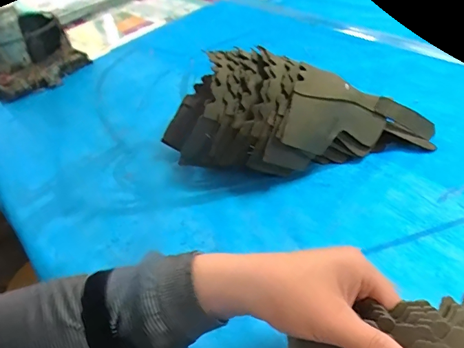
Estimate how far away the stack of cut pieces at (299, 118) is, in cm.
53.2
